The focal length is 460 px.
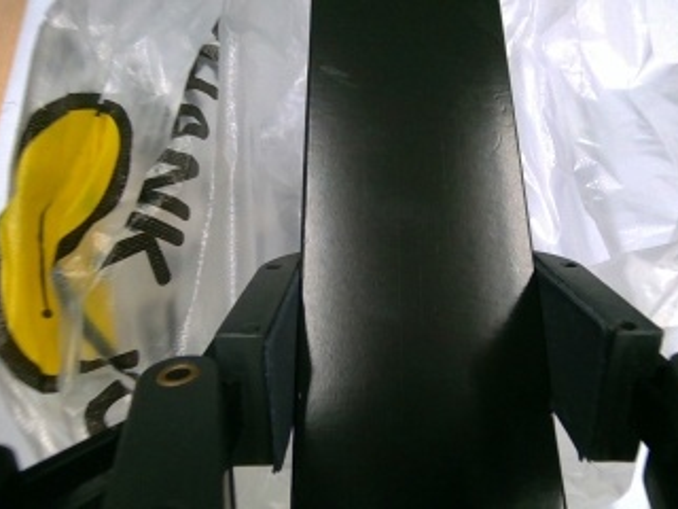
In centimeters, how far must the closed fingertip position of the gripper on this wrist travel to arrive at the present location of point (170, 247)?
9.5

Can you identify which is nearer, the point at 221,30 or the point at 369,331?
the point at 369,331

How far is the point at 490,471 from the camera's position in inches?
3.05

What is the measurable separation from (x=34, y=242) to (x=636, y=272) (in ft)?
0.622

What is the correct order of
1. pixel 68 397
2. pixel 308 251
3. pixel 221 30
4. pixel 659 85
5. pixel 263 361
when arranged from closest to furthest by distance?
1. pixel 263 361
2. pixel 308 251
3. pixel 68 397
4. pixel 221 30
5. pixel 659 85

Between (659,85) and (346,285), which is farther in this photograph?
(659,85)

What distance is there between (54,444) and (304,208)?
0.104m

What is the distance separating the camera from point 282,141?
0.229m

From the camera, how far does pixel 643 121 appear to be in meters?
0.223

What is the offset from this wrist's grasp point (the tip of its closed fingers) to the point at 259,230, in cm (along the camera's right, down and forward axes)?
(-5.4, -1.8, 10.3)

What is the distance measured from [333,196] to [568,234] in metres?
0.189

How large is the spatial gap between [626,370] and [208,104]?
0.559 feet

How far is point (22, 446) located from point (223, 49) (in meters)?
0.177

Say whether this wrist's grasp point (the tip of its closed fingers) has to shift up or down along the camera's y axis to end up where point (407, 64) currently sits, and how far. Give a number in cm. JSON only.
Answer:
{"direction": "up", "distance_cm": 5.2}

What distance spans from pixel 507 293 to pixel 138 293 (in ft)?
0.404

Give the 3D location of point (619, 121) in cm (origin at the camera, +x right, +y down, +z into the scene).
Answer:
(14.6, -6.9, 22.7)

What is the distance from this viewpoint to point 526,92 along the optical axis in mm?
236

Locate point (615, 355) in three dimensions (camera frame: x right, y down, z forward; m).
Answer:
(0.041, 0.015, 0.065)

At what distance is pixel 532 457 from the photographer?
7.8 cm

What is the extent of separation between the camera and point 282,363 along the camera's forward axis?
0.255 feet

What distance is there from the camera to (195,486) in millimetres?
49

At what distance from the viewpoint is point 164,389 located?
0.064 meters

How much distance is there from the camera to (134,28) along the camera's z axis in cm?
21.3

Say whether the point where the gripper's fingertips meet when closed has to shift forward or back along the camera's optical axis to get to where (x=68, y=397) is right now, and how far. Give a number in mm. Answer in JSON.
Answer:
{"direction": "forward", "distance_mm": 30}

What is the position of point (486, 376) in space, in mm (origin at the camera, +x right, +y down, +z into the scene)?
(27, 22, 83)

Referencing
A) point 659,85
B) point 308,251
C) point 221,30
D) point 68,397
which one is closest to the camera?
point 308,251
